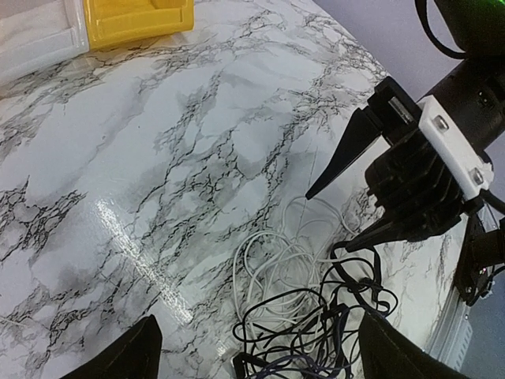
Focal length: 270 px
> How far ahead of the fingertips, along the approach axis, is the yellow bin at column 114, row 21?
19.1 centimeters forward.
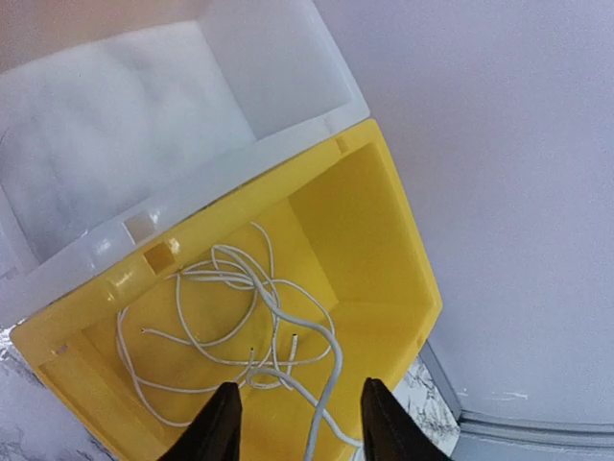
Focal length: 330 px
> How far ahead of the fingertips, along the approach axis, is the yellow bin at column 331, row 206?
11.6 centimeters forward.
